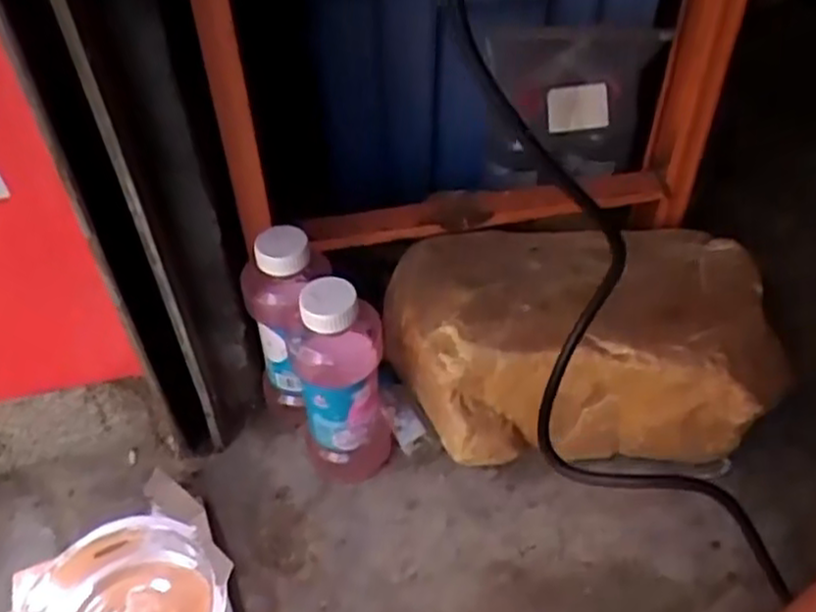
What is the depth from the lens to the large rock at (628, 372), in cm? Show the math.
Edge pixels: (384, 349), (781, 344)
True span across the view: about 34.4 cm
Apparent span = sqrt((781 - 384)^2 + (349 - 344)^2) = 397 px
Focal length: about 770 px
Depth = focal length * true span / apparent span = 770 * 34.4 / 397 = 66.7 cm
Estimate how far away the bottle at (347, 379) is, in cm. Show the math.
Edge pixels: (331, 276), (350, 482)
True span across the view: about 16.6 cm
Apparent span = sqrt((350 - 331)^2 + (482 - 276)^2) = 207 px
Depth = focal length * true span / apparent span = 770 * 16.6 / 207 = 61.7 cm
